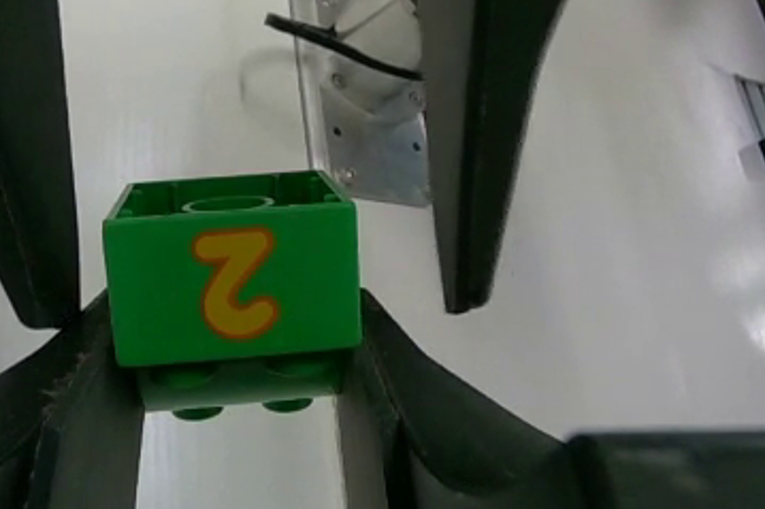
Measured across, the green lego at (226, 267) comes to 1.2 inches.
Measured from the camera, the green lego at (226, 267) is 4.1 inches away.
